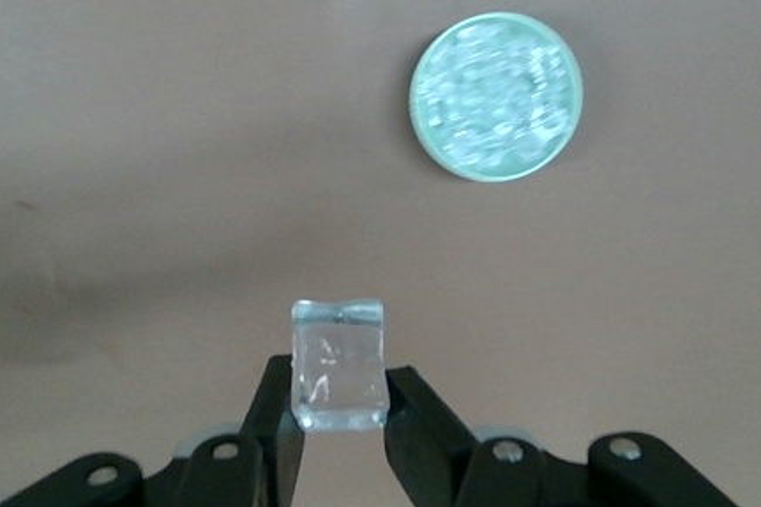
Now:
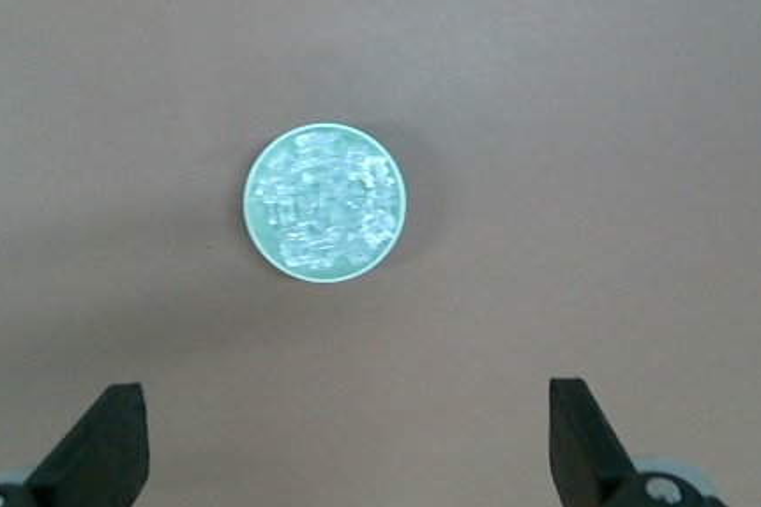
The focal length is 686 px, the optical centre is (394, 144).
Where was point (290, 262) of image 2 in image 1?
[458, 161]
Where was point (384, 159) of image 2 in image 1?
[554, 50]
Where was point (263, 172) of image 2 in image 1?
[429, 68]
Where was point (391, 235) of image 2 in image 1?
[564, 130]
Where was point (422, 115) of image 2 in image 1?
[585, 4]
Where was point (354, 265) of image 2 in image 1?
[525, 163]
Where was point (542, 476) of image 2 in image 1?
[709, 371]
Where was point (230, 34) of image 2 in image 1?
out of view
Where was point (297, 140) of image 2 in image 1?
[460, 34]
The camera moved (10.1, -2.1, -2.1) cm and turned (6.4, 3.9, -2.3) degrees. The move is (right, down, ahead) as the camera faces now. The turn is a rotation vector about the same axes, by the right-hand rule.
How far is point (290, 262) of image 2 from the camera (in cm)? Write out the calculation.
In image 1: (458, 161)
Lens distortion: small
Corrected for the turn = (458, 161) rotated by (-6.4, -3.9, 2.3) degrees = (409, 240)
Disparity in x = 409 - 290 = 119 px
Pixels from centre = 409 - 394 = 15 px
Depth = (focal length * move right - pixels from centre * move ahead) / disparity = (686 * 10.1 - 15 * (-2.1)) / 119 = (6928.6 - (-31.5)) / 119 = 6960.1 / 119 = 58.5 cm
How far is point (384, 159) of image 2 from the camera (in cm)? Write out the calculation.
In image 1: (554, 50)
Lens distortion: small
Corrected for the turn = (554, 50) rotated by (-6.4, -3.9, 2.3) degrees = (506, 133)
Disparity in x = 506 - 384 = 122 px
Pixels from centre = 506 - 394 = 112 px
Depth = (focal length * move right - pixels from centre * move ahead) / disparity = (686 * 10.1 - 112 * (-2.1)) / 122 = (6928.6 - (-235.2)) / 122 = 7163.8 / 122 = 58.7 cm
